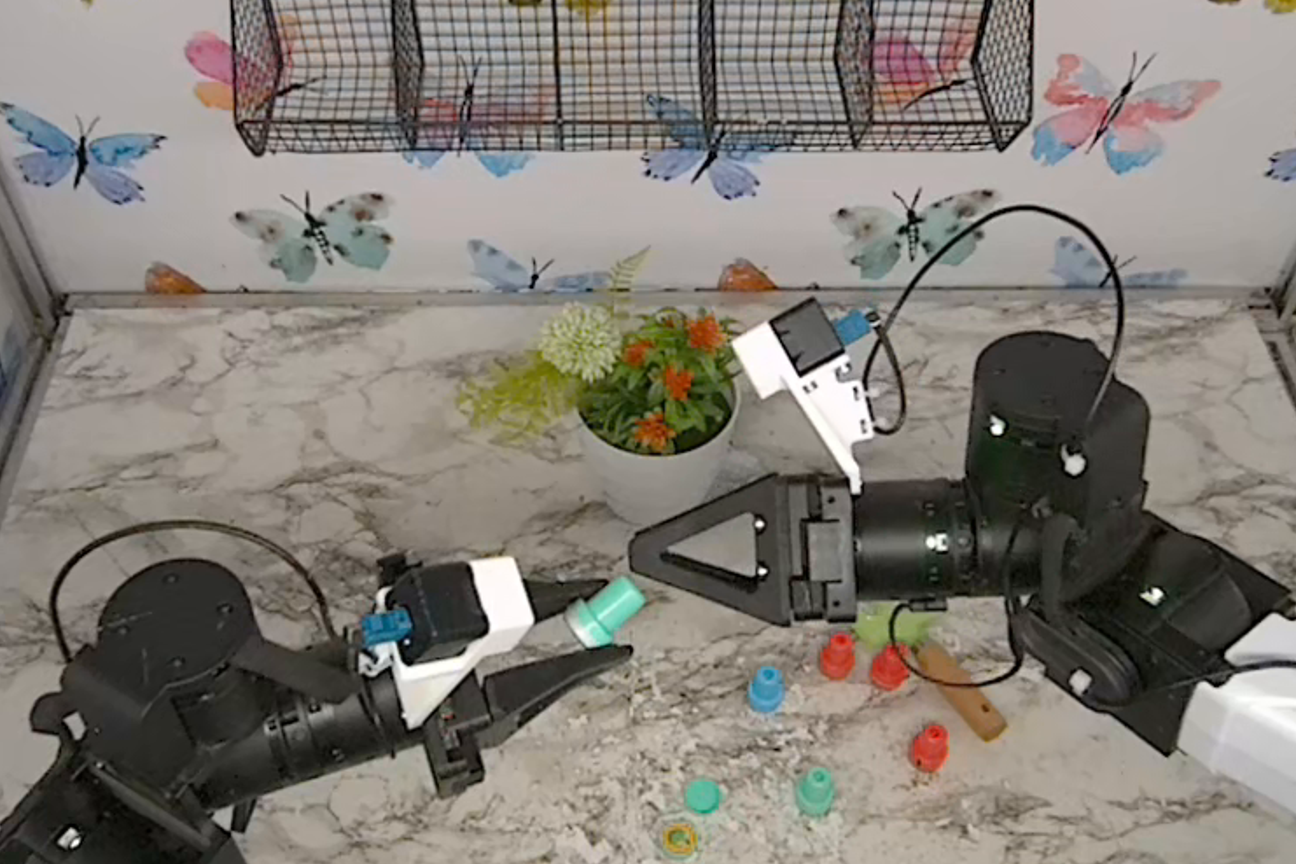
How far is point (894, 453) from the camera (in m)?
1.125
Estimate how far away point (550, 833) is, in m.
0.910
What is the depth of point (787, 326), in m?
0.617
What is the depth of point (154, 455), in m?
1.124
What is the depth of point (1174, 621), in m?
0.537
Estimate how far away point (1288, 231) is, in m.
1.205
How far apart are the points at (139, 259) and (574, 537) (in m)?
0.514
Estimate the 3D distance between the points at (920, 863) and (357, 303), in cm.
70.5
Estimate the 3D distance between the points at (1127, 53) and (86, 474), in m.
0.934
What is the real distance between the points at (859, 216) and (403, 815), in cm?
66.8
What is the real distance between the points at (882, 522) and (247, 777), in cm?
29.7
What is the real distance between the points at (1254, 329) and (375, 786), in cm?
88.9
